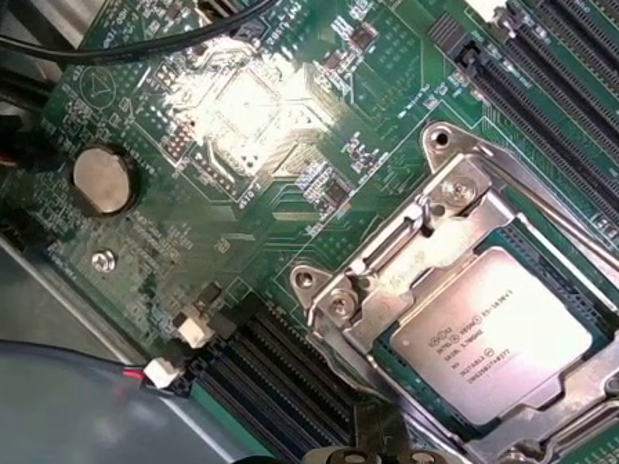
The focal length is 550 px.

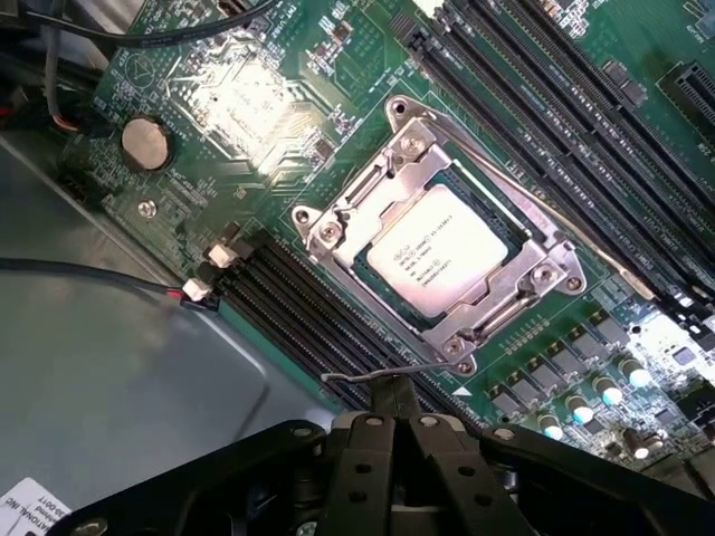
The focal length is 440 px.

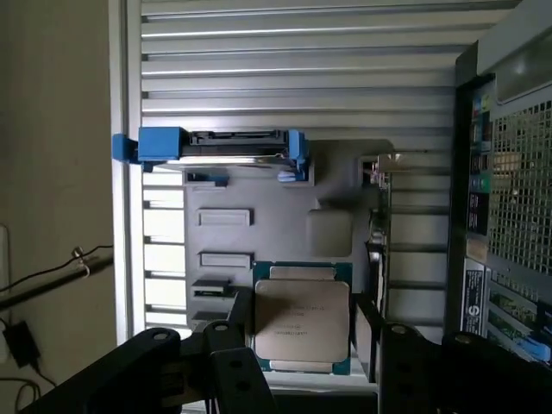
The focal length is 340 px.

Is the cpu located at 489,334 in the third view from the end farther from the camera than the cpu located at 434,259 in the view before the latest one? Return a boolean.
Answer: False
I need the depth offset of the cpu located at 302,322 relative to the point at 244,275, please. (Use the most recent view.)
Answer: Around -8.8 inches.
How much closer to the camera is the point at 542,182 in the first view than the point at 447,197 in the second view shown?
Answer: 0.9 inches.
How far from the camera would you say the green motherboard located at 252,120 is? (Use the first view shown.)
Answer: Around 6.2 inches.
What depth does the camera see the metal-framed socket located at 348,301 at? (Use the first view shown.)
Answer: Around 6.1 inches.
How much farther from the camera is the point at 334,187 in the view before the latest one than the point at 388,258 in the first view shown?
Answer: 1.0 inches.
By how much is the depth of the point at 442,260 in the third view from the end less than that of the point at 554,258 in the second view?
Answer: 0.9 inches.
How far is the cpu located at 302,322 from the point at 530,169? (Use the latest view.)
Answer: Around 8.0 inches.
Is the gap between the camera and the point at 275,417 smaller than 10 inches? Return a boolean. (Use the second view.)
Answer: True
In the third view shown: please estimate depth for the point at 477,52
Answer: Around 11.1 inches.
